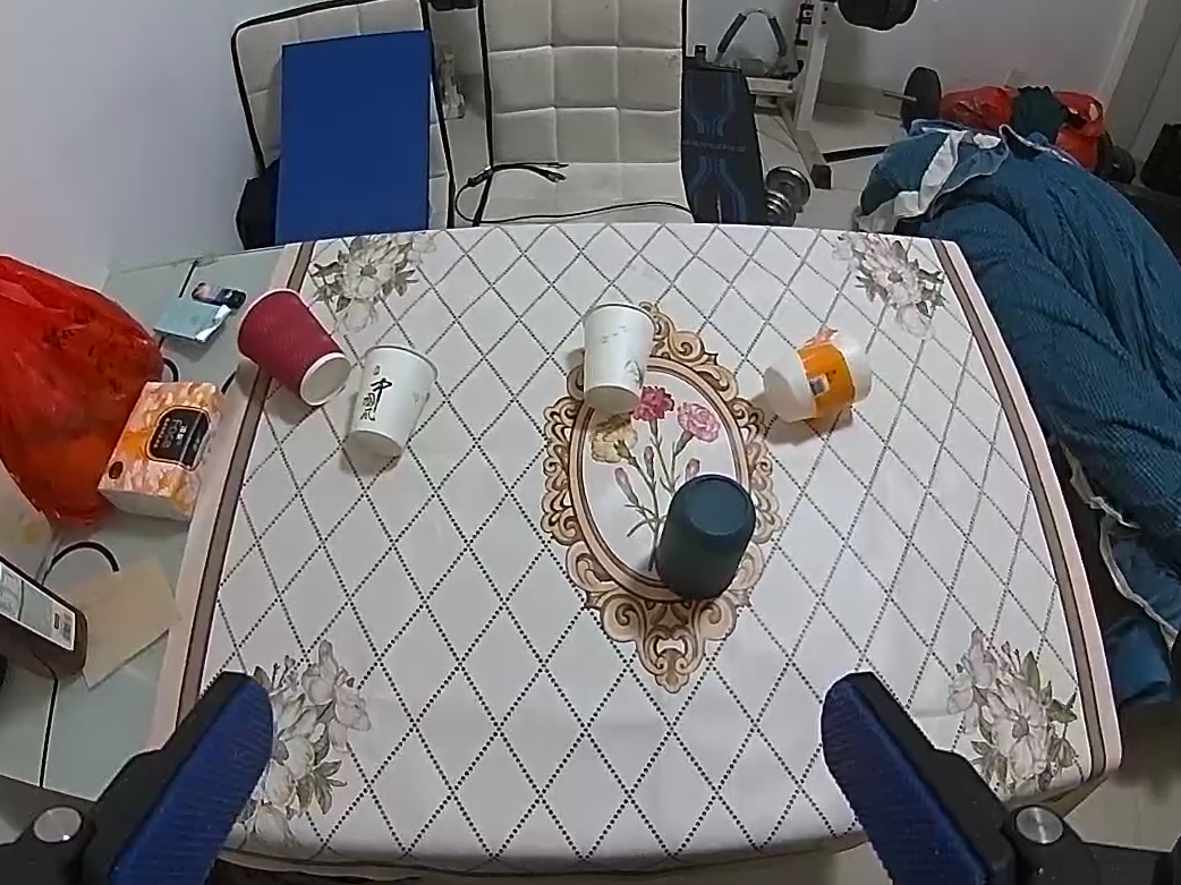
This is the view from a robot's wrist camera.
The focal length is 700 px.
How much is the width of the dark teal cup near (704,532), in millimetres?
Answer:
~66 millimetres
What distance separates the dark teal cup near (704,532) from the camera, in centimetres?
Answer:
~48.7 centimetres
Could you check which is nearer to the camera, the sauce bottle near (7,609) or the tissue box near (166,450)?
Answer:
The sauce bottle
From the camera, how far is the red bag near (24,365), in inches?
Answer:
~21.3 inches
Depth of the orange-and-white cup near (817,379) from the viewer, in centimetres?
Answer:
~60.2 centimetres
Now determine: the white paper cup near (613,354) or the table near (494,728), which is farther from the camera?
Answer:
The white paper cup
